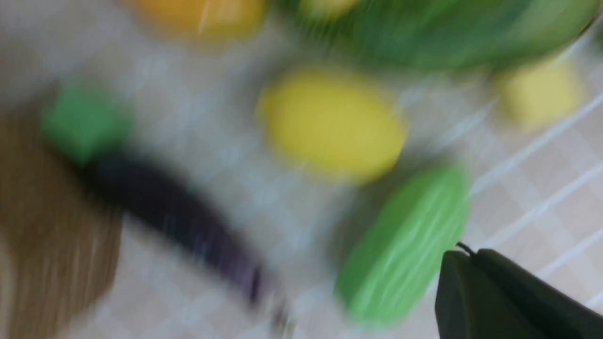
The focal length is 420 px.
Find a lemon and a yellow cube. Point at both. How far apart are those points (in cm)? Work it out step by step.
Lemon: pixel (336, 130), depth ≈ 22.9 cm
Yellow cube: pixel (541, 92), depth ≈ 25.4 cm
Gap in the image plane ≈ 12.6 cm
Depth gap = 25.4 - 22.9 = 2.5 cm
Straight-line distance = √(gap in the image plane² + depth gap²) = √(12.6² + 2.5²) = 12.8 cm
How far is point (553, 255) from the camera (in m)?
0.29
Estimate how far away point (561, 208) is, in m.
0.29
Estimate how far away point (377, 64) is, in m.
0.25
